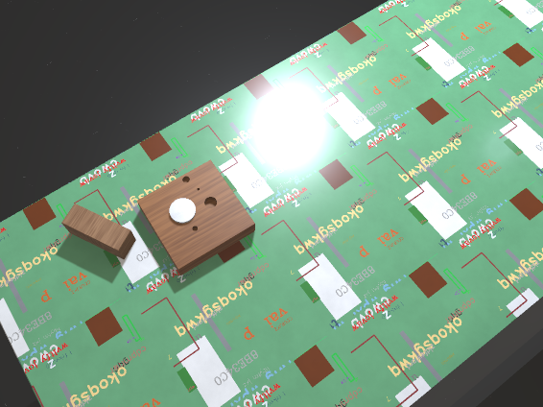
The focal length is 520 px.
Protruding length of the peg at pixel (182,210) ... 0.7 centimeters
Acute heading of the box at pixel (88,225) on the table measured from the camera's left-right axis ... 25°
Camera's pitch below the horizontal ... 66°
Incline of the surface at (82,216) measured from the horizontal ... 0°
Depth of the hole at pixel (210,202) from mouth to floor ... 1.4 centimeters
